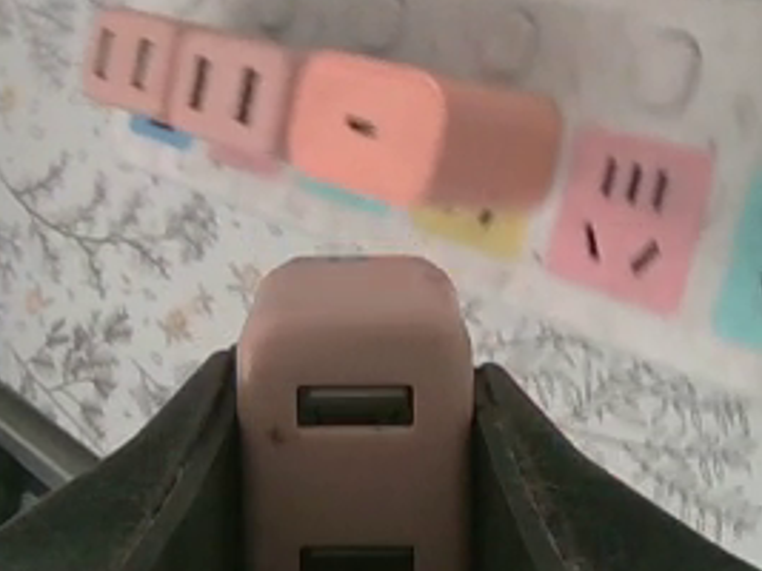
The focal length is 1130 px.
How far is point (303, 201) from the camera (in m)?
0.305
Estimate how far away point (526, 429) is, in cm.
11.6
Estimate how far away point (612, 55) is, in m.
0.241
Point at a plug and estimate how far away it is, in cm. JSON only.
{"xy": [352, 358], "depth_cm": 12.0}
